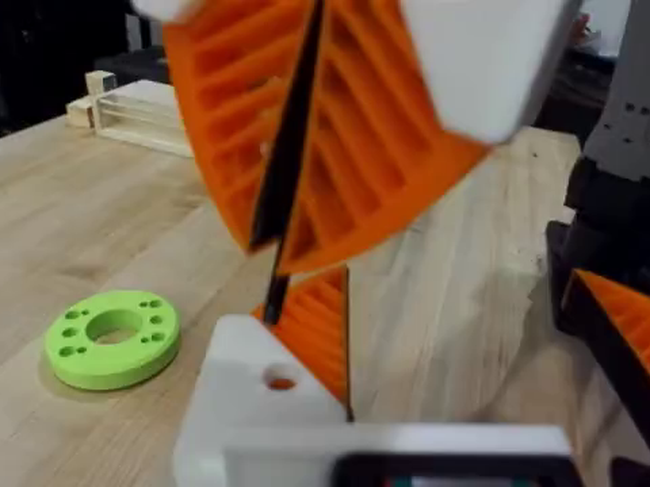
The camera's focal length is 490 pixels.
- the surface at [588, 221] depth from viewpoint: 44.2 cm
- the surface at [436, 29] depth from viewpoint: 9.4 cm
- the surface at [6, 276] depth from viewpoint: 42.8 cm
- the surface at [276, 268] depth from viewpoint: 14.1 cm
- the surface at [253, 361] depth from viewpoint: 12.2 cm
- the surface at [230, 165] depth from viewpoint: 13.8 cm
